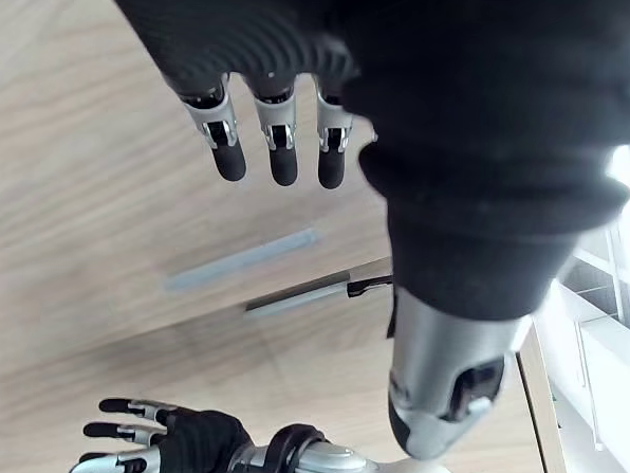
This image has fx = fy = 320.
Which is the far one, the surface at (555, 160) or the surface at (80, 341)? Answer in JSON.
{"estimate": "surface at (80, 341)"}

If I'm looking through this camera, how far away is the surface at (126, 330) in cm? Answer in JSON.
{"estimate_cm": 42.4}

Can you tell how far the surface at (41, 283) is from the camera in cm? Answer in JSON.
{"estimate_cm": 41.5}

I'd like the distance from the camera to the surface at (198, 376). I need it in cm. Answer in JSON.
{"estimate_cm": 44.0}

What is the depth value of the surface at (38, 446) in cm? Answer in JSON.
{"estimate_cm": 50.2}

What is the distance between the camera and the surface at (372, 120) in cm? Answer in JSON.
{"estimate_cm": 5.7}

